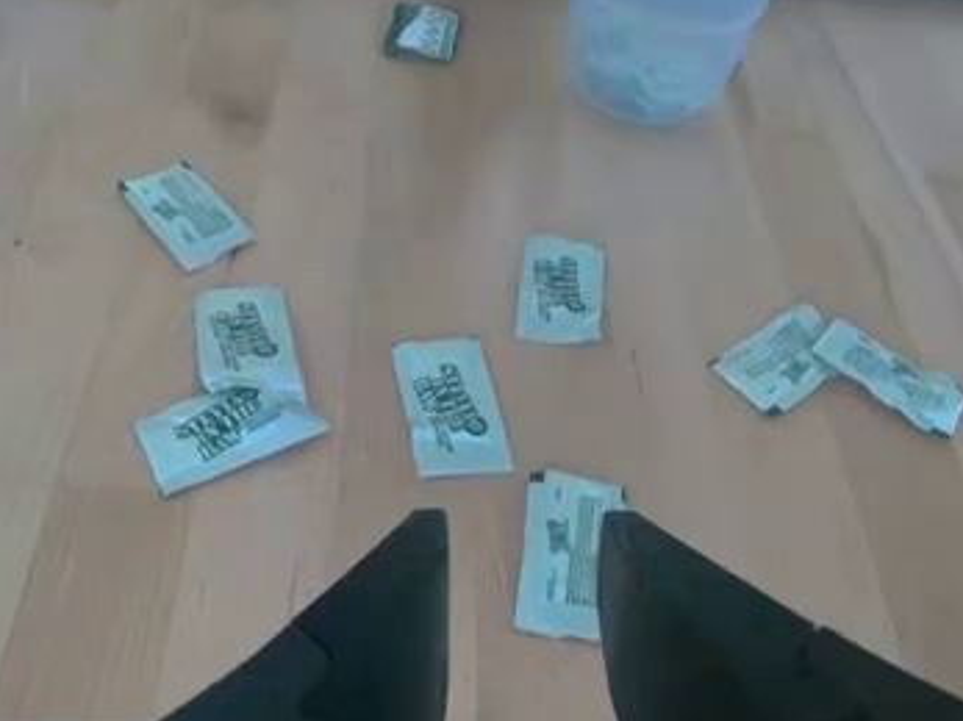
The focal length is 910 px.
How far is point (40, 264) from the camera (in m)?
0.363
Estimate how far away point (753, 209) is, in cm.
42.5
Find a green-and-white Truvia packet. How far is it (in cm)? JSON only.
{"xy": [248, 356], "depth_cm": 33.8}
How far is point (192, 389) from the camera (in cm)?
33.1
